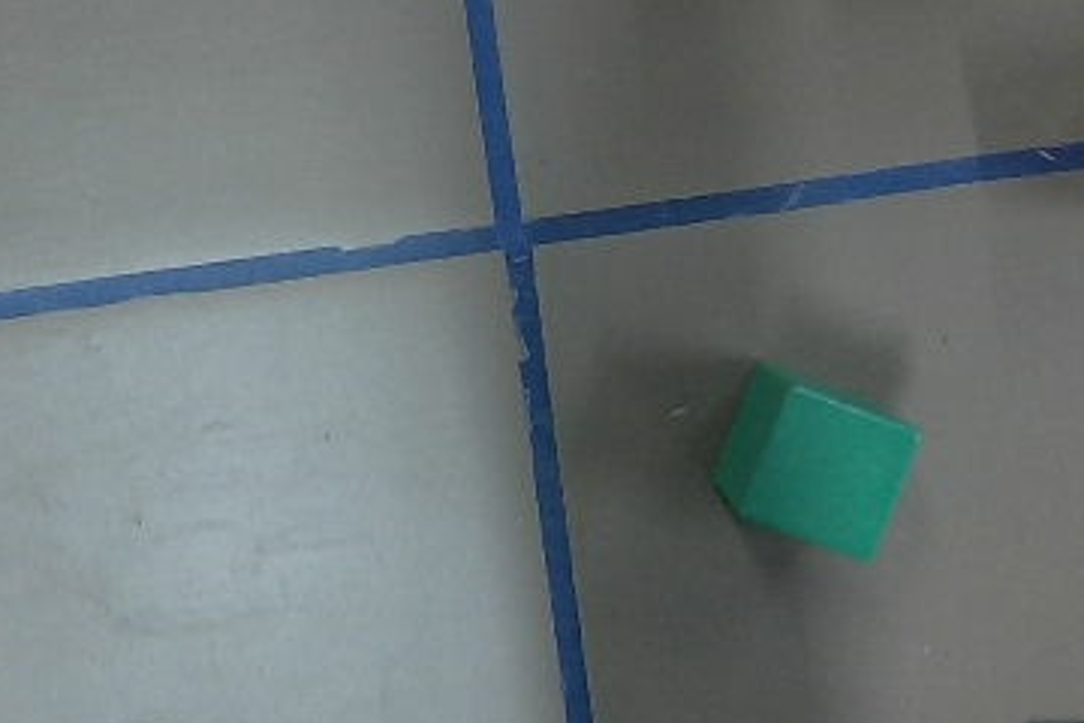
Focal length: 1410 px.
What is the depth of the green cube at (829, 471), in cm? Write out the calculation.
Real size ≈ 6.0 cm
Endpoints: (732, 432), (900, 500)
Apparent size = sqrt((900 - 732)^2 + (500 - 432)^2) = 181 px
Distance from the camera = focal length * real size / apparent size = 1410 * 6.0 / 181 = 46.7 cm
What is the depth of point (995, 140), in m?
0.51
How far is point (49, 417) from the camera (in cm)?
50.6
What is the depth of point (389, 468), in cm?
51.3
